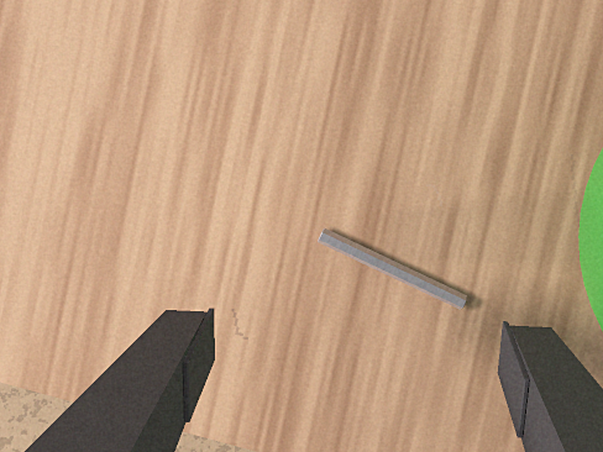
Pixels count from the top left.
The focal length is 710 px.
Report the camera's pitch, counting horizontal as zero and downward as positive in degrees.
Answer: approximately 81°
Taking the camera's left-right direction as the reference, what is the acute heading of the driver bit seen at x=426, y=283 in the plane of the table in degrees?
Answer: approximately 25°
